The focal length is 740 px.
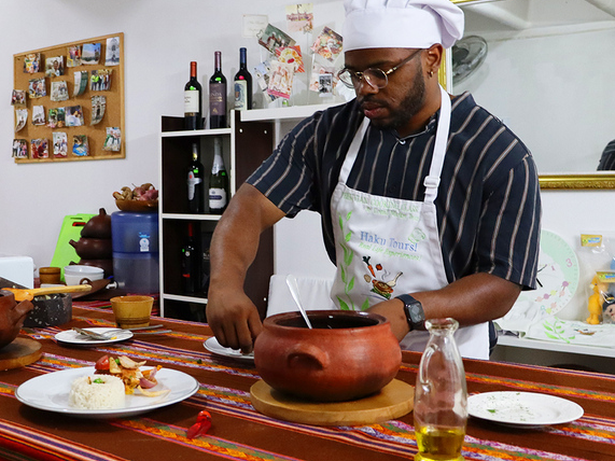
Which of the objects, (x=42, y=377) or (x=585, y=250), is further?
(x=585, y=250)

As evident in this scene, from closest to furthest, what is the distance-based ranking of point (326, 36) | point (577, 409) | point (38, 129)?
point (577, 409)
point (326, 36)
point (38, 129)

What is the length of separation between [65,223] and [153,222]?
1.00 metres

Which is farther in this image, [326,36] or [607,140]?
[326,36]

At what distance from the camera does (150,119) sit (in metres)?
4.54

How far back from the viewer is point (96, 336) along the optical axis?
163 centimetres

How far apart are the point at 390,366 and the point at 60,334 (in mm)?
896

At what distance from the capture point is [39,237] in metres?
5.38

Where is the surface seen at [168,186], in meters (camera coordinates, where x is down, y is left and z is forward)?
(-0.23, 0.74, 3.99)

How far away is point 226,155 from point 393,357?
313 cm

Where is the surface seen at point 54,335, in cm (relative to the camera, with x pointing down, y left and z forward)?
(24, 58, 175)

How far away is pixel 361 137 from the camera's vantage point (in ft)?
6.25

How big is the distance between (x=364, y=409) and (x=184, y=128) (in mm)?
3173

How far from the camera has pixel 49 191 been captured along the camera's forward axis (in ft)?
17.4

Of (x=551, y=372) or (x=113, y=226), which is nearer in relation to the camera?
(x=551, y=372)

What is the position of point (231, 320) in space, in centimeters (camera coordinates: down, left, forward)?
(17, 14, 141)

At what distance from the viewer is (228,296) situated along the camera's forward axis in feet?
4.83

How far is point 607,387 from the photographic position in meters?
1.25

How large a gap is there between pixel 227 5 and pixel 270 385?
11.0 ft

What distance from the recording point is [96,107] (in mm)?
4857

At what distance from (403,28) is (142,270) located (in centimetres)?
277

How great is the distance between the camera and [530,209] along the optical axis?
5.41 ft

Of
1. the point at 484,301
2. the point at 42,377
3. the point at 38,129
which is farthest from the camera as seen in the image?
the point at 38,129
